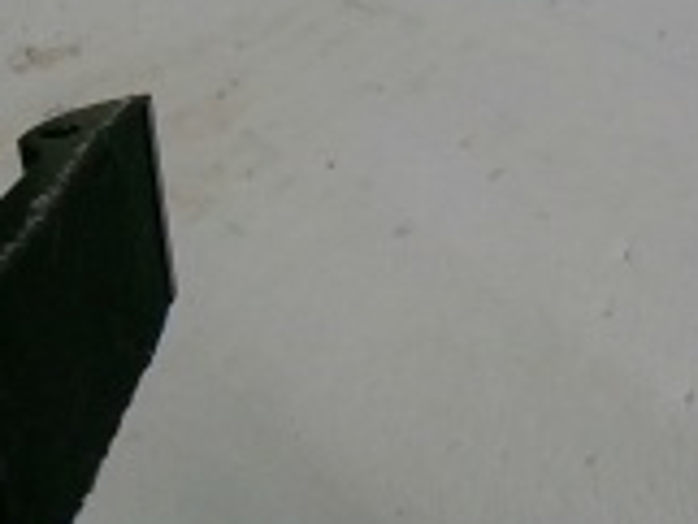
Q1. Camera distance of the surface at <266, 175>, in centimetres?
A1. 25.4 cm

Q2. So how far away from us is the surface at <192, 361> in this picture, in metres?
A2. 0.213 m

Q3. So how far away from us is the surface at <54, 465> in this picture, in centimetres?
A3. 8.6 cm

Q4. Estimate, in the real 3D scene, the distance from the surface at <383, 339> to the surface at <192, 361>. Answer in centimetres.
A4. 4.2 cm

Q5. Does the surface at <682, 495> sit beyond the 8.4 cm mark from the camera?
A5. yes

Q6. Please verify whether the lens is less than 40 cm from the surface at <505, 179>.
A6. yes

